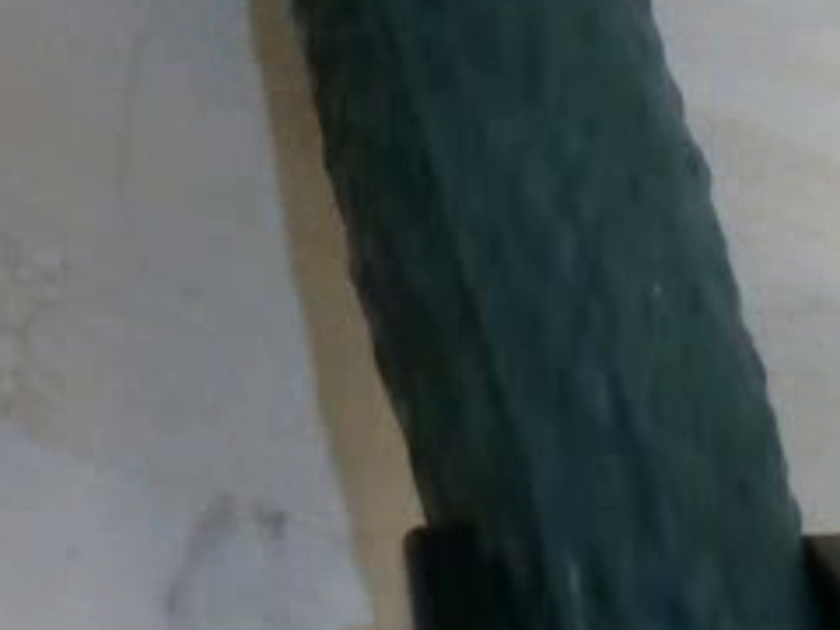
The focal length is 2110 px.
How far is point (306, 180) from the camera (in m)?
0.27
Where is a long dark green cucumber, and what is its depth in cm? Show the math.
Location: (568, 365)
Edge pixels: (359, 264), (706, 168)
Apparent size = sqrt((706 - 359)^2 + (264 - 168)^2) = 360 px
Real size ≈ 3.2 cm
Depth = focal length * real size / apparent size = 2110 * 3.2 / 360 = 18.8 cm
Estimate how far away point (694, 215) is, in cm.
18.3
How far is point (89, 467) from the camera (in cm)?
26.3
